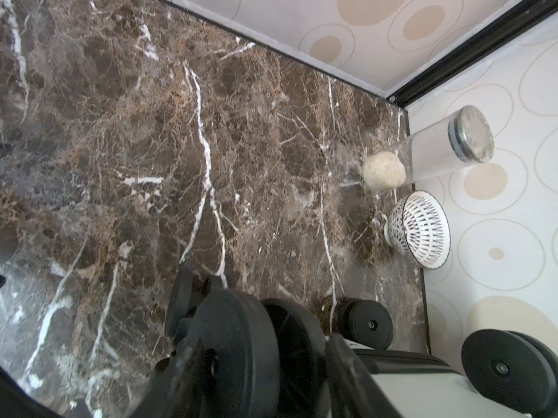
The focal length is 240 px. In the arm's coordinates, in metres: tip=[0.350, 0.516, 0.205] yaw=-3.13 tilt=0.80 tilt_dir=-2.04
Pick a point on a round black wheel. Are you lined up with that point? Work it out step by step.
Round black wheel: pixel (230, 324)
Going straight down, the gripper lands at: (265, 349)
Gap right in the picture ≈ -0.017 m
Gap up in the picture ≈ 0.010 m
Picture right, in the arm's axes = (cos(yaw), sin(yaw)) = (cos(-3.13), sin(-3.13)) = (-1.000, -0.012)
Picture up, in the arm's axes = (-sin(yaw), cos(yaw)) = (0.012, -1.000)
Move = gap right * picture right + gap up * picture up = -0.017 * (-1.000, -0.012) + 0.010 * (0.012, -1.000) = (0.017, -0.010) m
New position = tip + move = (0.350, 0.516) + (0.017, -0.010) = (0.367, 0.506) m
Distance to move = sqrt(0.017^2 + (-0.010)^2) = 0.01972 m
Lined up (within 0.02 m)? 0.01972 < 0.02, so yes
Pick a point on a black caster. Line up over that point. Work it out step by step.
Black caster: pixel (366, 326)
Going straight down, the gripper lands at: (265, 349)
Gap right in the picture ≈ 0.220 m
Gap up in the picture ≈ -0.037 m, after correcting for the viewing angle (in raw pixels, the point is above the landing spot)
Picture right, in the arm's axes = (cos(yaw), sin(yaw)) = (cos(-3.13), sin(-3.13)) = (-1.000, -0.012)
Picture up, in the arm's axes = (-sin(yaw), cos(yaw)) = (0.012, -1.000)
Move = gap right * picture right + gap up * picture up = 0.220 * (-1.000, -0.012) + (-0.037) * (0.012, -1.000) = (-0.220, 0.034) m
New position = tip + move = (0.350, 0.516) + (-0.220, 0.034) = (0.130, 0.550) m
Distance to move = sqrt((-0.220)^2 + 0.034^2) = 0.223 m
Already lined up (within 0.02 m)? 0.223 >= 0.02, so no
